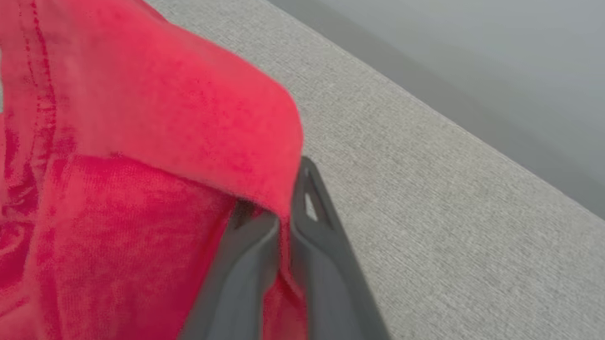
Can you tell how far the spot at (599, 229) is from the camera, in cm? 28.5 centimetres
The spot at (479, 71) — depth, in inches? 17.5 inches
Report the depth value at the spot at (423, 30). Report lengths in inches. 17.8 inches
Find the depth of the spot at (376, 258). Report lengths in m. 0.236 metres
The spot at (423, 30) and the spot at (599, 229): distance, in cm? 26.3 centimetres
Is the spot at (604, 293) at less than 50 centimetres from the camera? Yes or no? yes
